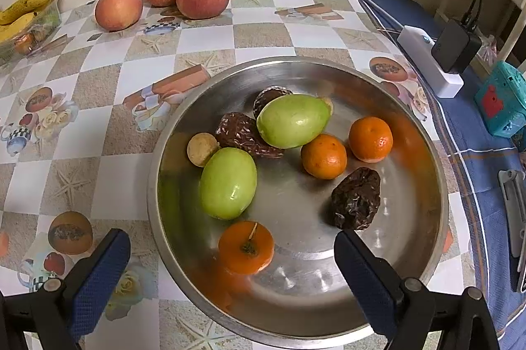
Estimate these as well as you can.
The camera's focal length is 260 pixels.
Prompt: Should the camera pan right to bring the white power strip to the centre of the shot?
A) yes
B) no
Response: A

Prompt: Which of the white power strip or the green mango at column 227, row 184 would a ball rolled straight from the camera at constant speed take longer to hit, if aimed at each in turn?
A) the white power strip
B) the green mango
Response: A

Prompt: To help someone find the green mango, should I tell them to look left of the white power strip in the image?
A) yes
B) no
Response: A

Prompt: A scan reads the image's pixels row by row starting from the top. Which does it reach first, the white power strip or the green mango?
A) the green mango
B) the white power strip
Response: B

